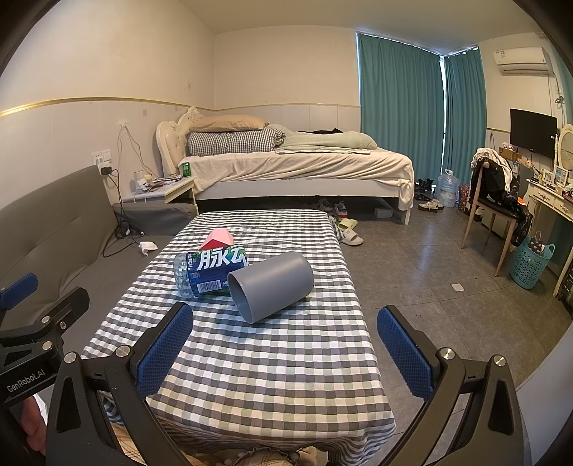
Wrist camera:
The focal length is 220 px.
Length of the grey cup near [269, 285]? 11.7 cm.
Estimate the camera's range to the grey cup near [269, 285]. 25.8 cm.
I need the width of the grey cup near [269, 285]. 6.7 cm.
